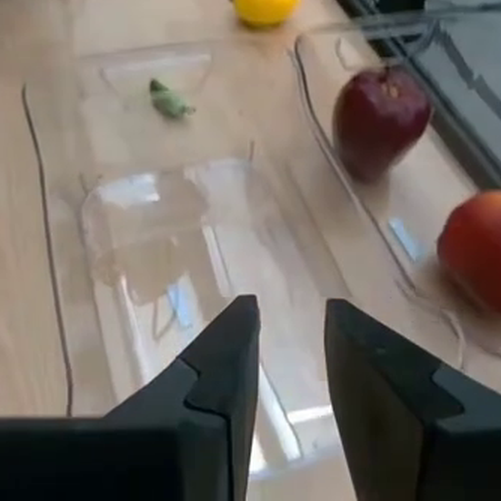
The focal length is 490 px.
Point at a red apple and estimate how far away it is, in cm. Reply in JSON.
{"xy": [383, 105], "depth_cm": 34.1}
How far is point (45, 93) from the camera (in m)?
0.431
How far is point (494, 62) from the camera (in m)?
2.054
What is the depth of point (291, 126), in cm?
43.7
